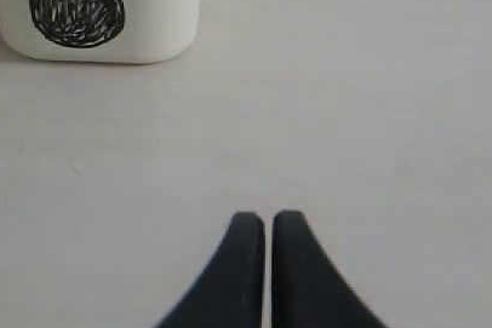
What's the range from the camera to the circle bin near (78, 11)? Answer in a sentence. It's about 43.8 cm away.
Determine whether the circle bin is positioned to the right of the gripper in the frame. No.
